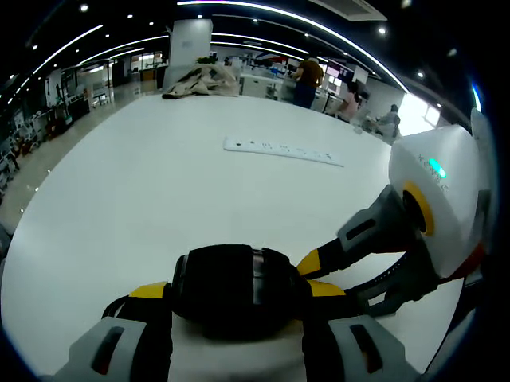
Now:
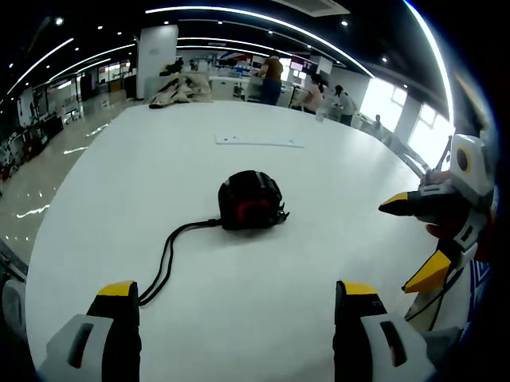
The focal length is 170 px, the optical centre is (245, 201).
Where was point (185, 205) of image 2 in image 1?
[146, 255]
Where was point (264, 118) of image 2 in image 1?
[296, 121]
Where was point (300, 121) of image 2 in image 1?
[338, 131]
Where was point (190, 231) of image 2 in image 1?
hidden
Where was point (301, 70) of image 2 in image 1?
[337, 76]
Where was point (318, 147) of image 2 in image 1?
[359, 168]
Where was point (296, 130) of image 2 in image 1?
[333, 142]
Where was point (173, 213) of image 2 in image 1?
[127, 265]
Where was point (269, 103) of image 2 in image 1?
[303, 105]
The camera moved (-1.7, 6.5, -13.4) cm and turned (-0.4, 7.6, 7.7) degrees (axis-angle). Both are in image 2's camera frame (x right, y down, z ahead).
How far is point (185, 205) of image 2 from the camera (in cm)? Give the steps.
In image 1: (146, 255)
Lens distortion: too large to triangulate
Depth ≈ 27.4 cm
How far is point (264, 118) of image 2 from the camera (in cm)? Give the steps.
In image 1: (296, 121)
Lens distortion: too large to triangulate
Depth ≈ 71.1 cm
